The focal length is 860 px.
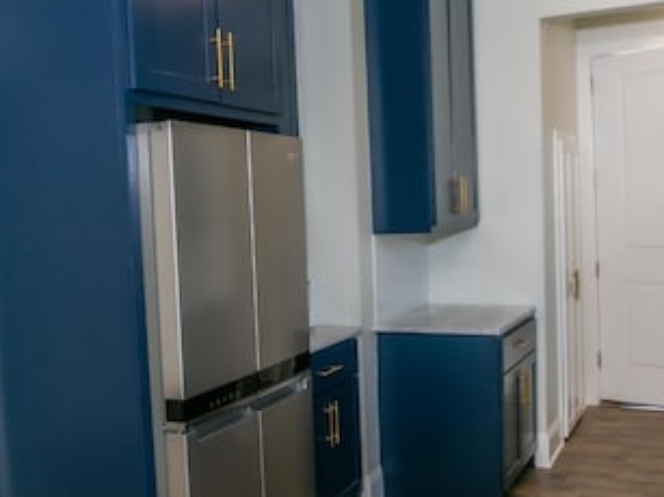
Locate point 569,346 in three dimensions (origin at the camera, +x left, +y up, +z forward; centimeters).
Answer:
(-145, -61, 541)

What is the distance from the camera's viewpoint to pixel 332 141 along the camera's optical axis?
159 inches

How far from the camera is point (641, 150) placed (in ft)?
19.1

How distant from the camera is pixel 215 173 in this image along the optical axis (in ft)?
8.26

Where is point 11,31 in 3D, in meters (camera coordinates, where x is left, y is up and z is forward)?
(0.92, 0.62, 2.44)

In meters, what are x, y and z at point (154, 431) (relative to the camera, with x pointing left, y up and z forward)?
(0.49, -0.51, 2.36)

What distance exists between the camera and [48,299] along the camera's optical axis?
245 cm

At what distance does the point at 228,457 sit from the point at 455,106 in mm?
2442

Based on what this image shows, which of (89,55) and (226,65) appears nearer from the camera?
(89,55)

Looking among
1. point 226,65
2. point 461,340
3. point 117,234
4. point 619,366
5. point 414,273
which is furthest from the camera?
point 619,366

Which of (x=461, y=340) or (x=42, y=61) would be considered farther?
(x=461, y=340)

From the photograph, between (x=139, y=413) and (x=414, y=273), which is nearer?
(x=139, y=413)

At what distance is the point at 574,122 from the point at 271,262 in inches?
139

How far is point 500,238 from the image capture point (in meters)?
4.77

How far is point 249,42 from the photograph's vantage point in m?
2.90

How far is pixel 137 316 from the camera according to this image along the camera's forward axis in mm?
2314

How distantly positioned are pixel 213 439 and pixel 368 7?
2399 mm

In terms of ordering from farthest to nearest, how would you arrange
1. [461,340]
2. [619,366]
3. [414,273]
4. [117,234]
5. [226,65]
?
[619,366]
[414,273]
[461,340]
[226,65]
[117,234]

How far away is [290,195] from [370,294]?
1.29m

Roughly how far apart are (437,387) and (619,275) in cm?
243

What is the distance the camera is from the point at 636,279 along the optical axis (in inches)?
233

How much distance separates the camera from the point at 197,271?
2436 millimetres

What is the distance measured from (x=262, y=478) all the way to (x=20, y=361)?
85 cm
